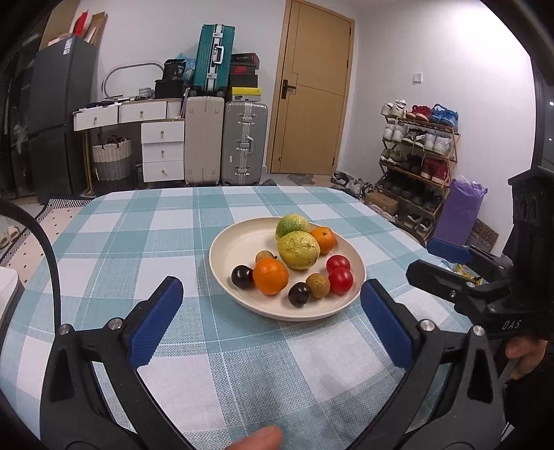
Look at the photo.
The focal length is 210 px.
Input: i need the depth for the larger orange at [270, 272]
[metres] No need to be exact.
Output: 0.21 metres
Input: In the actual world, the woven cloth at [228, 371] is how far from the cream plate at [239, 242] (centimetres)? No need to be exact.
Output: 18 centimetres
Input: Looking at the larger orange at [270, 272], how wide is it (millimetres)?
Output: 37 millimetres
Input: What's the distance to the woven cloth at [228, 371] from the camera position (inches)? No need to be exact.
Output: 6 inches
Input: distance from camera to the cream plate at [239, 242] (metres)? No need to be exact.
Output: 0.30 metres
